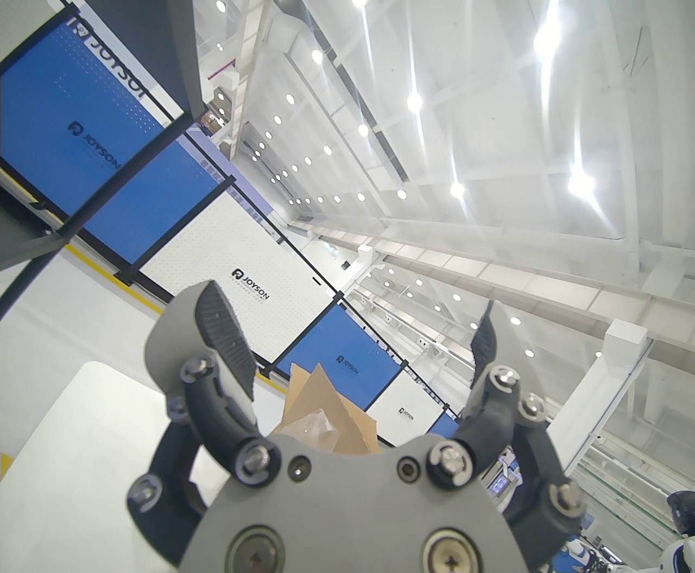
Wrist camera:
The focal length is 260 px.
**Question:** distance from camera to the spot at (278, 291)?
a: 11.4 metres b: 1.2 metres c: 5.4 metres d: 2.5 metres
**Answer:** d

**Question:** Of the spot at (382, 70) and the spot at (601, 77), which has the smaller depth?
a: the spot at (601, 77) b: the spot at (382, 70)
**Answer:** a

**Question:** What's the depth to the spot at (392, 432)?
a: 3.7 metres b: 6.1 metres
**Answer:** a

**Question:** Depth of the spot at (334, 33) from the viewer?
a: 1.7 metres b: 7.2 metres c: 0.8 metres d: 3.5 metres
**Answer:** b

